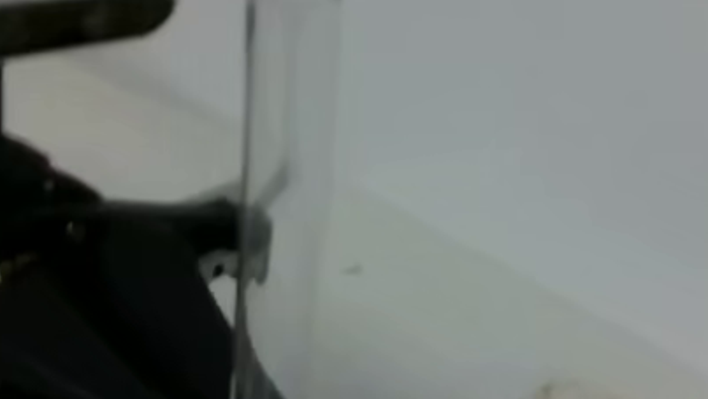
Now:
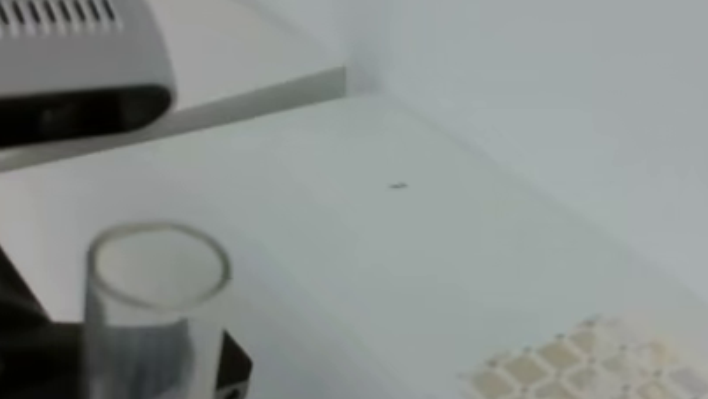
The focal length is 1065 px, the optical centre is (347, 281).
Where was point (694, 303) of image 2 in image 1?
[647, 355]
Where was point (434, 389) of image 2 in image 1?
out of view
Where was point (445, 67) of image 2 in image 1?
[384, 148]
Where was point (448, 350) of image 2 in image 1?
out of view
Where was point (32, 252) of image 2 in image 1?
out of view
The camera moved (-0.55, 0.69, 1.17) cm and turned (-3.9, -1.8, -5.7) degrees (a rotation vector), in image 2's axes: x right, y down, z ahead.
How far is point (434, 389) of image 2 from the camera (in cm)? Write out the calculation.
In image 1: out of view, so can't triangulate
Estimated depth ≈ 53.4 cm
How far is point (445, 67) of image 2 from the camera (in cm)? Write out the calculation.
In image 1: (384, 148)
Lens distortion: small
Corrected for the turn = (384, 148) rotated by (3.9, 1.8, 5.7) degrees = (435, 80)
Shift in y = 80 − 67 = 13 px
Pixels from centre = 80 − 281 = -201 px
Depth = (focal length × move down − pixels from centre × move ahead) / shift = (1065 × 0.69 − (-201) × 1.17) / 13 = (734.85 − (-235.17)) / 13 = 970.02 / 13 = 74.6 cm
